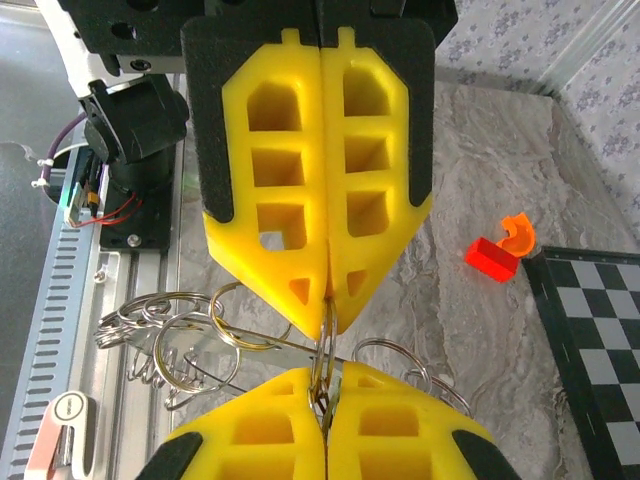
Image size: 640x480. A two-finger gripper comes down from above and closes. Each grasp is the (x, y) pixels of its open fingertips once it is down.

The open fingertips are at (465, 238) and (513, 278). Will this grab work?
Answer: Yes

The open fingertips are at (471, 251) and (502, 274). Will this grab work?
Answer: No

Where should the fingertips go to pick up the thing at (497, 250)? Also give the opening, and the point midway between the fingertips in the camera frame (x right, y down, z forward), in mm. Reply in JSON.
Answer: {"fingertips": [[459, 244], [515, 279]], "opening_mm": 88, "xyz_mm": [225, 30, 529]}

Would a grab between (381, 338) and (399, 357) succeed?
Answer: No

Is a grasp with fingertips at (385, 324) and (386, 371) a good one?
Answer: Yes

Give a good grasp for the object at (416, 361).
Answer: [[388, 360], [391, 335]]

